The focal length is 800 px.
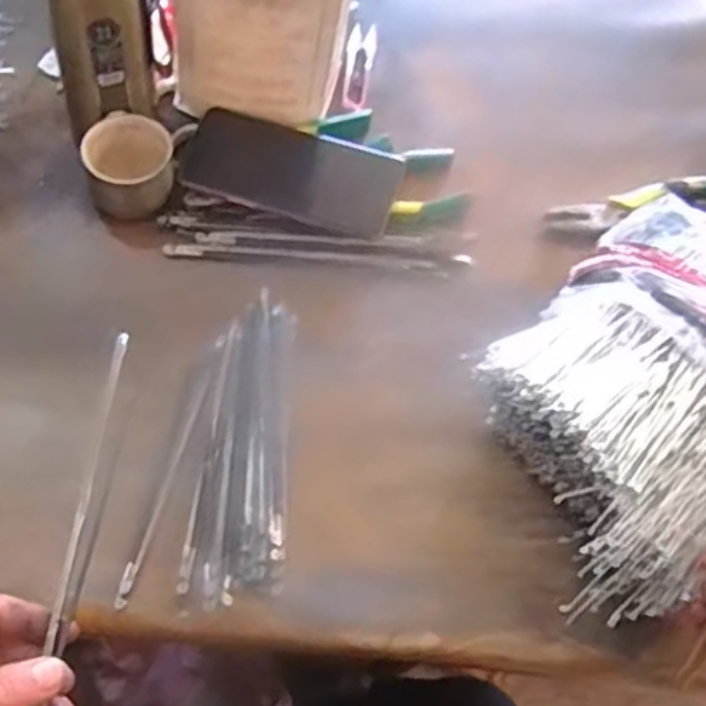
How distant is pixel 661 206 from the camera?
0.579m

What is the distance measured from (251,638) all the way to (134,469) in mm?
124

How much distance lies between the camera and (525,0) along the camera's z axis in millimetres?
767

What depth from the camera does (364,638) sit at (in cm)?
46.4

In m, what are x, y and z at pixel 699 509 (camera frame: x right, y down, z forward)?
(0.185, 0.090, 0.484)

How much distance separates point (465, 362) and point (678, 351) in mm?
117

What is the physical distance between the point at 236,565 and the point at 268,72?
0.352m

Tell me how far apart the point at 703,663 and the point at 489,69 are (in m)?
0.477

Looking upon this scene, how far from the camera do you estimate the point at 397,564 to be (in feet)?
1.602

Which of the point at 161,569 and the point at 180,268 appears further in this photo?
the point at 180,268

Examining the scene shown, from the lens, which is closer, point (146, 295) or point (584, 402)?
point (584, 402)

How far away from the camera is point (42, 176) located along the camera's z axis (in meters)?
0.589

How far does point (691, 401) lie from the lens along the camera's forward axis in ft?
1.629

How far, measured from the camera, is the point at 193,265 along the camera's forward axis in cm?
57.1

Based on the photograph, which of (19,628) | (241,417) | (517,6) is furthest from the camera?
(517,6)

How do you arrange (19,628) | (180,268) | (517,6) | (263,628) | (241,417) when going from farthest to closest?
(517,6), (180,268), (241,417), (263,628), (19,628)

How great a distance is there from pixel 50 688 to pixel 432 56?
0.579m

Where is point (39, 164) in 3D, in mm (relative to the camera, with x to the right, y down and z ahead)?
(-241, -144, 593)

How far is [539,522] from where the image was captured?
0.503 m

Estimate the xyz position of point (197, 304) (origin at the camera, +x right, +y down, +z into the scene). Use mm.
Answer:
(-110, -33, 554)

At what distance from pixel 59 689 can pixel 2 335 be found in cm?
27.2

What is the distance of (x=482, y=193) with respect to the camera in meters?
0.639

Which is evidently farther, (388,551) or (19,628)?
(388,551)
